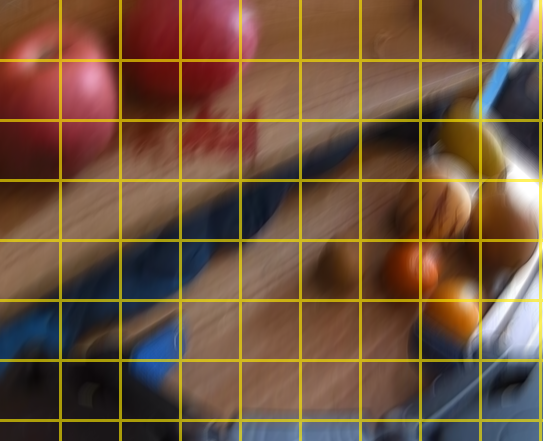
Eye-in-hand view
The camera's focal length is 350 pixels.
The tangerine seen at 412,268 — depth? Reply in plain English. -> Relative to the camera, the tangerine seen at 412,268 sits at a depth of 7.0 inches.
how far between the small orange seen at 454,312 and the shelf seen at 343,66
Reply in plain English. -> distance from the small orange seen at 454,312 to the shelf seen at 343,66 is roughly 6.6 inches
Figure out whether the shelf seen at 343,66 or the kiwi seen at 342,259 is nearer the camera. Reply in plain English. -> Comparing how far the kiwi seen at 342,259 and the shelf seen at 343,66 are from the camera, the nearer is the kiwi.
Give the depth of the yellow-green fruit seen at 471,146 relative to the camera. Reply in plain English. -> The z-distance from the camera to the yellow-green fruit seen at 471,146 is 9.0 inches.
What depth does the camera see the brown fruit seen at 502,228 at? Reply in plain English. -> The camera is separated from the brown fruit seen at 502,228 by 7.2 inches.
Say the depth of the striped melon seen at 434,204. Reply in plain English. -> Along the camera's viewing axis, the striped melon seen at 434,204 is 7.4 inches out.
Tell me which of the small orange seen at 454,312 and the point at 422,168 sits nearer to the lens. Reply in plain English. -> Between the small orange seen at 454,312 and the point at 422,168, the lens is nearest to the small orange seen at 454,312.
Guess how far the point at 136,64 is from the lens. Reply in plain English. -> The estimated depth of the point at 136,64 from the camera is 5.5 inches.
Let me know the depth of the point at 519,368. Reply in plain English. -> The point at 519,368 lies at roughly 2.7 inches from the camera.
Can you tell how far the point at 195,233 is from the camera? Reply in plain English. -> By my estimate, the point at 195,233 is 7.0 inches from the camera.
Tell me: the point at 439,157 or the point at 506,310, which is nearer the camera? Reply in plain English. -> Between the point at 439,157 and the point at 506,310, the one that comes first in depth is the point at 506,310.
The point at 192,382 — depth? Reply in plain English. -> Looking through the camera, the point at 192,382 is about 6.2 inches away.
